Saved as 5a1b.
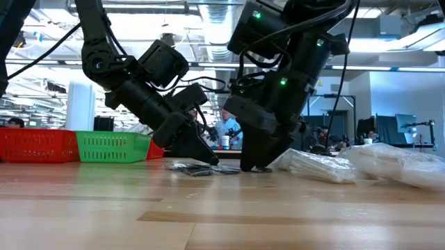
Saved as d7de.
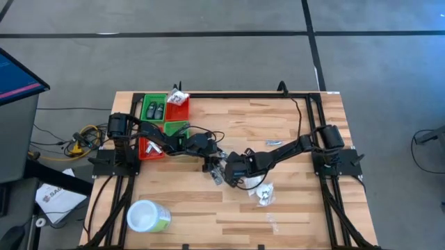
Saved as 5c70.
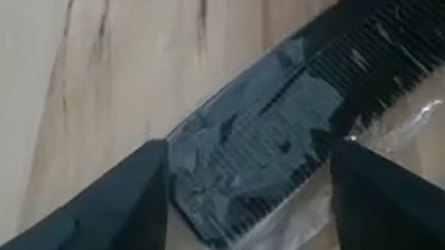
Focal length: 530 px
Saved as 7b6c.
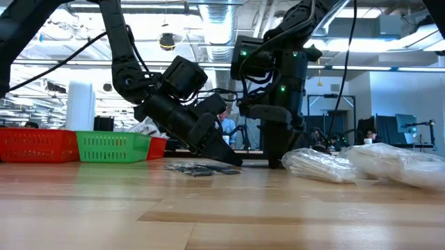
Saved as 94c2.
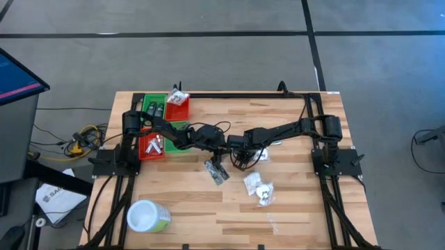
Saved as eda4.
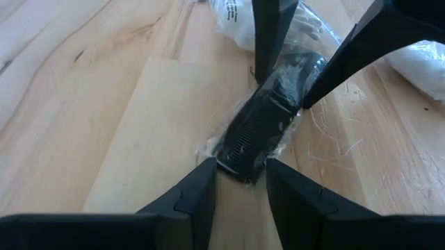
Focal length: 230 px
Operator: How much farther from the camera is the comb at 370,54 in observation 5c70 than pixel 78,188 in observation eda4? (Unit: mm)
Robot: 48mm
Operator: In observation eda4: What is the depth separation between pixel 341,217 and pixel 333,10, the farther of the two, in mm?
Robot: approximately 136mm
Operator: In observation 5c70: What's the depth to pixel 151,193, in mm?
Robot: approximately 84mm
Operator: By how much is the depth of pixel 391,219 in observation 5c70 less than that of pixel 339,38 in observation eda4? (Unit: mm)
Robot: 77mm
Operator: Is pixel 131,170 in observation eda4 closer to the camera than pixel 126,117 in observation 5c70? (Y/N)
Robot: Y
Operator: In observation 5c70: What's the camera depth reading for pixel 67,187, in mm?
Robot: approximately 121mm
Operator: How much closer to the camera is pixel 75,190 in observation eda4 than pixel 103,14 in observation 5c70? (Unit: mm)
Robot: 58mm
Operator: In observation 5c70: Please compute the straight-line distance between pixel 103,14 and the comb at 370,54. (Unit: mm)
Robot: approximately 72mm
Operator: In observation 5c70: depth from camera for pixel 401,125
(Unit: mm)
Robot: approximately 126mm
